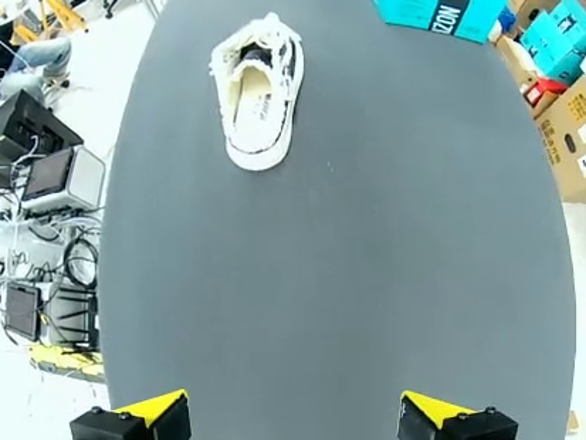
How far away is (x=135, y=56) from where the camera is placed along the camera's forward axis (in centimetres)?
161.1

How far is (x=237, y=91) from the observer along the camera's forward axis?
366mm

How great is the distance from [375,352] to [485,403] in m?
0.178

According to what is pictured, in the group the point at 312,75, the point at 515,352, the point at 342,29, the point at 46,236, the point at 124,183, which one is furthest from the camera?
the point at 46,236

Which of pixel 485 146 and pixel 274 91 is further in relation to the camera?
pixel 485 146

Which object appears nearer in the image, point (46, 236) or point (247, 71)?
point (247, 71)

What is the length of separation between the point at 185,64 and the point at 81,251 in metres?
0.975

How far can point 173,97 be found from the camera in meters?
0.415

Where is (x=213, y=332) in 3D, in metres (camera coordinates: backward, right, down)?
(-0.309, -0.090, 0.124)

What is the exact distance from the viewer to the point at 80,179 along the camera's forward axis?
3.204 feet

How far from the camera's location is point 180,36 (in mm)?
470

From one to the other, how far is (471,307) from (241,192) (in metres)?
0.314

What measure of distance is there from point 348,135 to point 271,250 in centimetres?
18.1

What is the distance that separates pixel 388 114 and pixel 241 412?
42.6cm

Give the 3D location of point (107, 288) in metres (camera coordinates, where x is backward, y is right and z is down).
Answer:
(-0.329, -0.244, 0.079)

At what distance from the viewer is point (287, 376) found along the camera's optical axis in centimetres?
29.2

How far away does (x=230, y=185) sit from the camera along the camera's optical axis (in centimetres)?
36.2

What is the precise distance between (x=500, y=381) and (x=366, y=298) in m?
0.221

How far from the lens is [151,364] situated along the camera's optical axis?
0.980ft

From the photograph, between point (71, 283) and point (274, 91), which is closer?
point (274, 91)

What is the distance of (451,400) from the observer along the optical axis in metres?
0.273

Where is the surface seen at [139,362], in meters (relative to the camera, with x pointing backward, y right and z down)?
(-0.299, -0.190, 0.166)

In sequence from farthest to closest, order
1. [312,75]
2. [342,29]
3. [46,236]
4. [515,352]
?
[46,236], [342,29], [312,75], [515,352]
